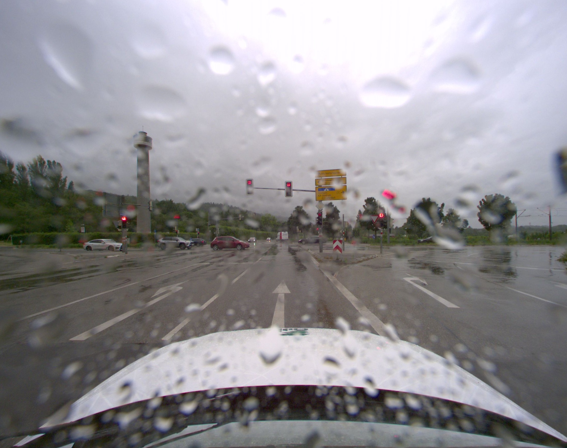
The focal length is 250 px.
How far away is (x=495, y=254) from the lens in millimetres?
18661

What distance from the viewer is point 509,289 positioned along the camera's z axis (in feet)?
22.8

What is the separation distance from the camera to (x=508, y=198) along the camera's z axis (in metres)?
45.4

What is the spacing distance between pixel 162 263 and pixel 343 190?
14597 mm

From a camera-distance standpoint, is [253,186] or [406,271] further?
[253,186]

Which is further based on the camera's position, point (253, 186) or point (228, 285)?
point (253, 186)

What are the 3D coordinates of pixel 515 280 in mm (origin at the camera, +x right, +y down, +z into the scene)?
(7990, 1913, 8486)

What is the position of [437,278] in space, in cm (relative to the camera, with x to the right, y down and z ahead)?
(543, 189, 871)

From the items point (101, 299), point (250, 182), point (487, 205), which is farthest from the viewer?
point (487, 205)

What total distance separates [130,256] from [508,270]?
24217 millimetres

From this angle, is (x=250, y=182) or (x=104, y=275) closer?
(x=104, y=275)

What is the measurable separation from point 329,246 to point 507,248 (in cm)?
2277

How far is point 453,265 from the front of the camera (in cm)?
1248

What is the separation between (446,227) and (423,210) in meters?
19.6

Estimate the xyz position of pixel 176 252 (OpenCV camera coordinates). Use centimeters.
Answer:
(-1091, 285, 2546)

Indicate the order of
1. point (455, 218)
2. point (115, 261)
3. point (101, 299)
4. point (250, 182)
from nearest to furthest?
point (101, 299)
point (115, 261)
point (250, 182)
point (455, 218)

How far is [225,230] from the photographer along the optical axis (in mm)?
63554

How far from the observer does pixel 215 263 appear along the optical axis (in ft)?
45.2

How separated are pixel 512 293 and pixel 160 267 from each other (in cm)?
1377

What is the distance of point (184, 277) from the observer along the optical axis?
29.3 feet

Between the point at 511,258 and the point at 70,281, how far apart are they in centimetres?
2416

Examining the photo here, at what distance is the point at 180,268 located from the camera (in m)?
11.5

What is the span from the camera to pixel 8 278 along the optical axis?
10.4 metres
